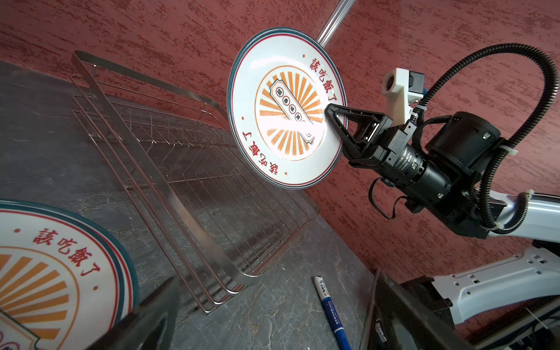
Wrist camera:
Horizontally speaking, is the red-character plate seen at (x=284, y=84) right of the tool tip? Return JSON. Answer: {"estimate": true}
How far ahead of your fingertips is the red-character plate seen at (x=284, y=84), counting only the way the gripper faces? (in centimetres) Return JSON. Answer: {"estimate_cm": 20.5}
